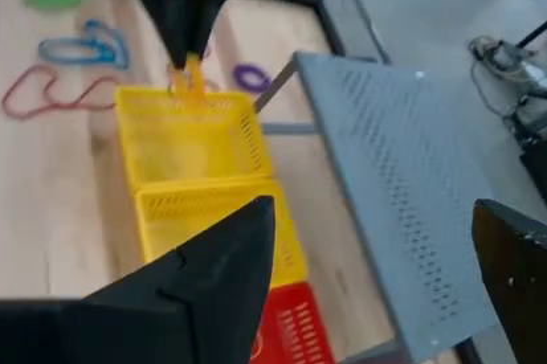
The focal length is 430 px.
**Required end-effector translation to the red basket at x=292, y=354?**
About 5.6 centimetres left, 30.1 centimetres down and 23.7 centimetres forward.

